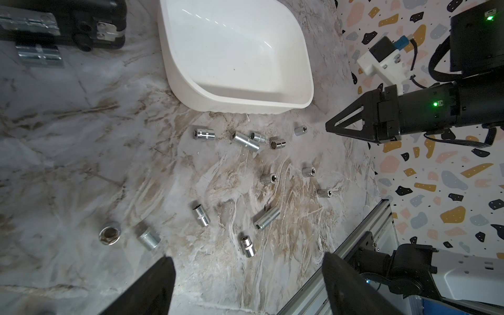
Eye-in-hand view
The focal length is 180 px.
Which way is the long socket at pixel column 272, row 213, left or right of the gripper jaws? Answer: right
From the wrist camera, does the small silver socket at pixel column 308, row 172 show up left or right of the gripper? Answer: right
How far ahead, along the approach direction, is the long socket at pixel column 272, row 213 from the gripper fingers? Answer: 16.0 cm
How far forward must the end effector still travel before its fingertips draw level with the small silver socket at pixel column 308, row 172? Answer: 25.1 cm
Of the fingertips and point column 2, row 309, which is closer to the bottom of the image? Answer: point column 2, row 309
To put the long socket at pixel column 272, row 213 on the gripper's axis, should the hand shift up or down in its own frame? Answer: down
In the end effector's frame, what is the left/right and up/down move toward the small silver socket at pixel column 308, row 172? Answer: right: 12.1 cm, then down: 8.9 cm
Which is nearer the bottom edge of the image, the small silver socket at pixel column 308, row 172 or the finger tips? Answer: the finger tips
